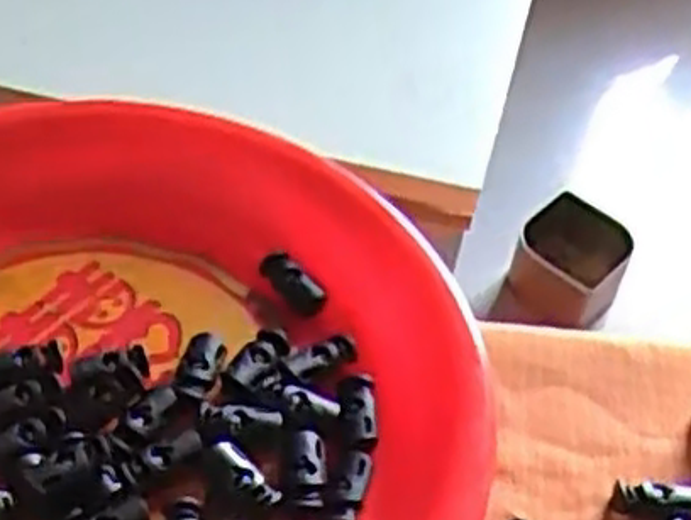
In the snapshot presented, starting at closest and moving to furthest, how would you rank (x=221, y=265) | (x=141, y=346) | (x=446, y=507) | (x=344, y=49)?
(x=446, y=507)
(x=141, y=346)
(x=221, y=265)
(x=344, y=49)

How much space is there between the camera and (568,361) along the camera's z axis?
1.353ft

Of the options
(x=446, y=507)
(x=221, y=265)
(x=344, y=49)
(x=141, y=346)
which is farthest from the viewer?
(x=344, y=49)

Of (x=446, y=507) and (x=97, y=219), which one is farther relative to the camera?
(x=97, y=219)

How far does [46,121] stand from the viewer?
1.412 feet

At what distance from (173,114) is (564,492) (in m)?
0.200

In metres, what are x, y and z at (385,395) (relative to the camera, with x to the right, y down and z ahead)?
(0.013, 0.045, 0.377)

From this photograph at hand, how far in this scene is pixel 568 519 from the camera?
0.366 m

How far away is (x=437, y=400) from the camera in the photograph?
0.364 meters

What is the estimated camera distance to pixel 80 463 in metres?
0.333

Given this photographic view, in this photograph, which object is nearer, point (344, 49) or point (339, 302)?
point (339, 302)

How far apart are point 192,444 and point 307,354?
0.057 meters

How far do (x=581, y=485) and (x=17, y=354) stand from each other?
19.2cm

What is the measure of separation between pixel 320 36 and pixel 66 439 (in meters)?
0.324

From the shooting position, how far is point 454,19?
716 millimetres

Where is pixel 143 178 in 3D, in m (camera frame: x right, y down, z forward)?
(-0.078, -0.031, 0.432)

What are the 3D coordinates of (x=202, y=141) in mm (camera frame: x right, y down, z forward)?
(-55, -45, 431)

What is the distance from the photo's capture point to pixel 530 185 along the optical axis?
3.552ft

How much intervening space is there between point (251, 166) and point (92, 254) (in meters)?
0.068

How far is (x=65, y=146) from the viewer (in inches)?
17.02

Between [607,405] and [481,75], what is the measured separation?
1.354 feet

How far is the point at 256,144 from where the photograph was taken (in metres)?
0.428

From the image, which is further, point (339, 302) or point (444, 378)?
point (339, 302)
